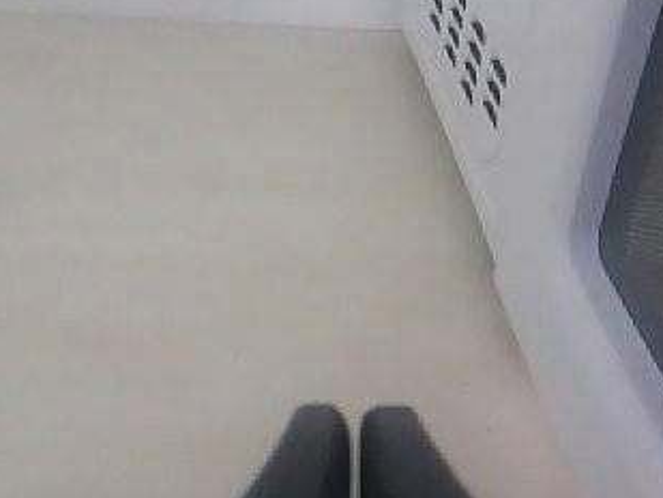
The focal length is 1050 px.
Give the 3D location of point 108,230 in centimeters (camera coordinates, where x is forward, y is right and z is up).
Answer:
(47.2, -9.9, 0.8)

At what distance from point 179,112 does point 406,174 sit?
5.09 inches

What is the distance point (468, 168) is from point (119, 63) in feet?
0.764

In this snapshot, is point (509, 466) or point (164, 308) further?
point (164, 308)

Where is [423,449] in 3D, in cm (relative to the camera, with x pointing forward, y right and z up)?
(10.0, 0.9, -1.9)

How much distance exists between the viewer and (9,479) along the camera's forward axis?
0.349m

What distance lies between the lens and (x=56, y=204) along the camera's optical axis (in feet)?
1.589

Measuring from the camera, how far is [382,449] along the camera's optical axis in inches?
3.97

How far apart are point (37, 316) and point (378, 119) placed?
23.7 cm

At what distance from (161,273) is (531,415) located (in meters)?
0.165

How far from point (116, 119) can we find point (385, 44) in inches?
7.65

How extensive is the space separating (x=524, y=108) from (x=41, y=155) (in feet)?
0.801

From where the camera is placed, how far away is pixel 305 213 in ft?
1.628

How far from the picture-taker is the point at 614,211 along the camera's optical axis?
0.335m

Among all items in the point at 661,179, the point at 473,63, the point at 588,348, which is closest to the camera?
the point at 661,179

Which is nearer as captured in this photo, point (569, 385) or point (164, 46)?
point (569, 385)

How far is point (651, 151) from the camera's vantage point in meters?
0.307

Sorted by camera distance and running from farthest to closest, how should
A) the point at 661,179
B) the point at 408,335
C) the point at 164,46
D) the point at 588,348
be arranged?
the point at 164,46 > the point at 408,335 > the point at 588,348 > the point at 661,179

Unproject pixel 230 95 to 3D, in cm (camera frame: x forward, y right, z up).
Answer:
(59.0, -5.6, 8.6)

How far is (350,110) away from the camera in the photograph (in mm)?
587

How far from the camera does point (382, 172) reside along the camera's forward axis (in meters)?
0.534

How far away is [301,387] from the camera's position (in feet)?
1.298

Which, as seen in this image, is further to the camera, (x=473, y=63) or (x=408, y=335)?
(x=473, y=63)
